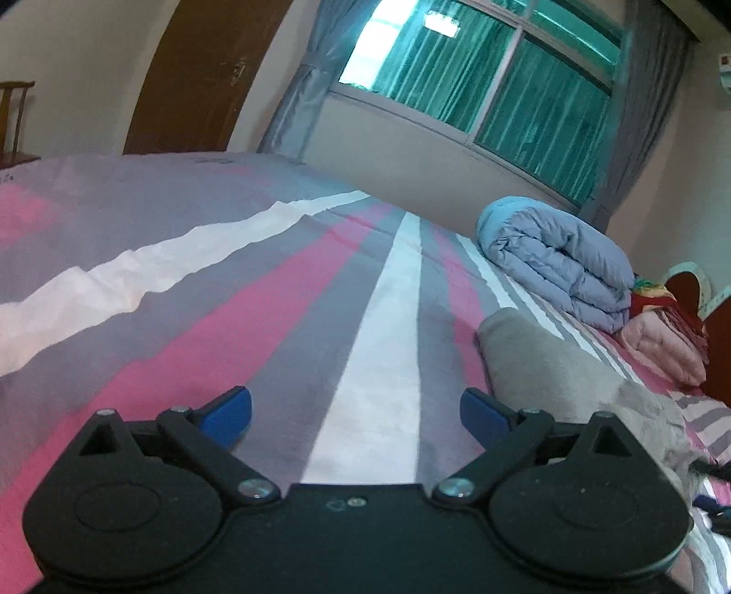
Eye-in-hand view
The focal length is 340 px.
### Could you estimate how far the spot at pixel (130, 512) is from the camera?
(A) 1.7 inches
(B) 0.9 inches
A

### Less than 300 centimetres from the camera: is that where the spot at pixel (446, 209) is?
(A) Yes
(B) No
A

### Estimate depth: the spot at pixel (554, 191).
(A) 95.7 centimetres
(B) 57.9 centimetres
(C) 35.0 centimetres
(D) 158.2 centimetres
D

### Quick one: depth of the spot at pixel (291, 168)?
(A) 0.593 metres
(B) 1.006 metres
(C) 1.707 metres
B

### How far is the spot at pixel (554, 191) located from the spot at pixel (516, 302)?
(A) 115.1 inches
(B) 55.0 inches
B

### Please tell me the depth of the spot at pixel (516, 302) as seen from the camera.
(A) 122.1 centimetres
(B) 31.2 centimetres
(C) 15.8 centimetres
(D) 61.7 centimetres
D

